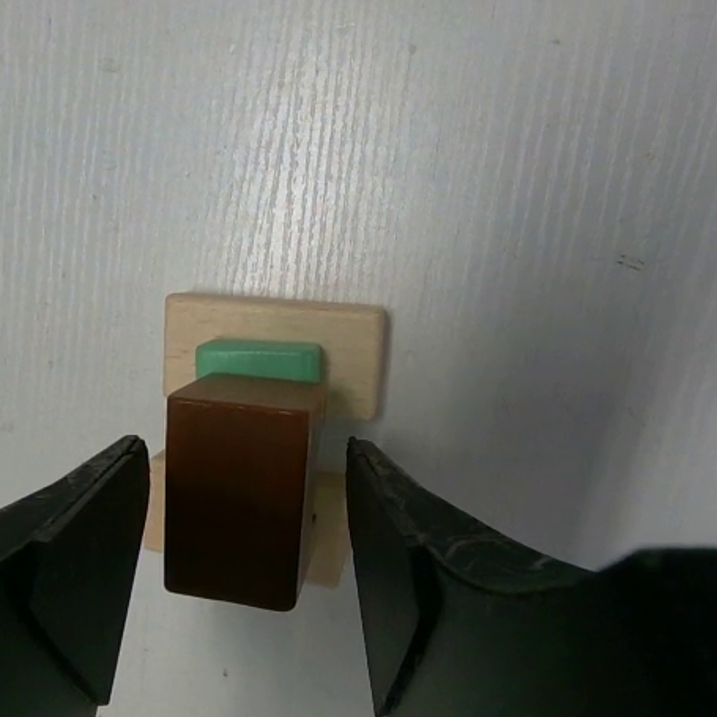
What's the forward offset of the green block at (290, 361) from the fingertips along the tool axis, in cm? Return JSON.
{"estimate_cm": 2}
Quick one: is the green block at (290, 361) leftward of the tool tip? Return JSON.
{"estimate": false}
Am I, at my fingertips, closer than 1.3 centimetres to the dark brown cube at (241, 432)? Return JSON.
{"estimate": false}
